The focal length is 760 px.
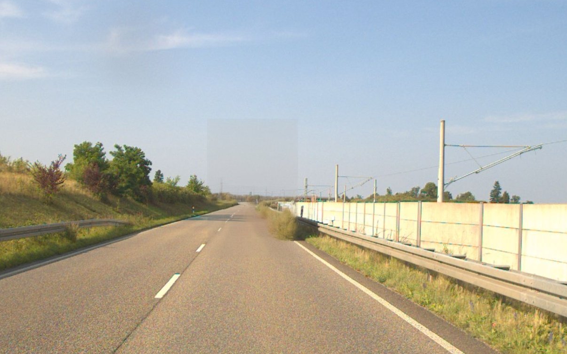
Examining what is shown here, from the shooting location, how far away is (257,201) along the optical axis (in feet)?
99.9

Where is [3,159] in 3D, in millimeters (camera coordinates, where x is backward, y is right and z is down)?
(-63357, -23589, -1417)

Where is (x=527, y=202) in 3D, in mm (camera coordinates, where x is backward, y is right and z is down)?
(-31468, 9993, 1011)

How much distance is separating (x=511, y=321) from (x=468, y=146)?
35698 mm

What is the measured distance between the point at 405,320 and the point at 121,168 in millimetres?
63813

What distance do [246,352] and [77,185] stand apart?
53.9m

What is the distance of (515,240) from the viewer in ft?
106

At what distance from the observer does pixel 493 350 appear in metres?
8.07

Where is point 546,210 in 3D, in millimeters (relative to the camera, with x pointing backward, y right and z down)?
(-29102, 9950, 1223)

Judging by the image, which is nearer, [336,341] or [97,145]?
[336,341]

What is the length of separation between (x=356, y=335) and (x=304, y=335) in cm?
61

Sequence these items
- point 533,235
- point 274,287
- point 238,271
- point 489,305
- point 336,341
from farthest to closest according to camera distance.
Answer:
point 533,235 > point 238,271 > point 274,287 > point 489,305 > point 336,341

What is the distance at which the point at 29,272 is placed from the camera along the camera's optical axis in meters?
16.8

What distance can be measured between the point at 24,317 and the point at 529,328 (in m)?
6.46

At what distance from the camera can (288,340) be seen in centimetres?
859

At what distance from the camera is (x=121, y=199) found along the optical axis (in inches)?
2746

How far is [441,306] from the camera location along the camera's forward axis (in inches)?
427

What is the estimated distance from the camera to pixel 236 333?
8980mm

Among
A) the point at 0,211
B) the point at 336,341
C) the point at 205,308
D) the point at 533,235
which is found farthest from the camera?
the point at 0,211

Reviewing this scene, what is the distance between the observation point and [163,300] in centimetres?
1198

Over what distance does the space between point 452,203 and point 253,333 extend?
3080 cm

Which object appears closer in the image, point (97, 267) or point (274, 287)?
point (274, 287)

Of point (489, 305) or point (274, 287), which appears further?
point (274, 287)
